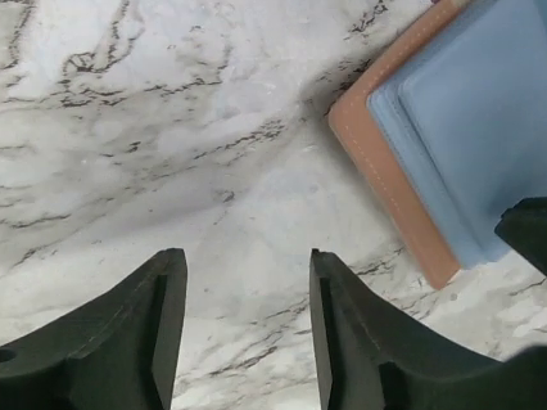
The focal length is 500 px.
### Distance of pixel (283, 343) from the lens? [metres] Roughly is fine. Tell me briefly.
Estimated at 0.22 m.

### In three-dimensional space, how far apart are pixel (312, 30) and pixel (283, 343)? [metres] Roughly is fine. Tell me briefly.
Approximately 0.13 m.

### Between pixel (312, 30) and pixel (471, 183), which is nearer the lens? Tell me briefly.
That would be pixel (312, 30).

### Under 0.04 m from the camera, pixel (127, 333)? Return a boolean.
False

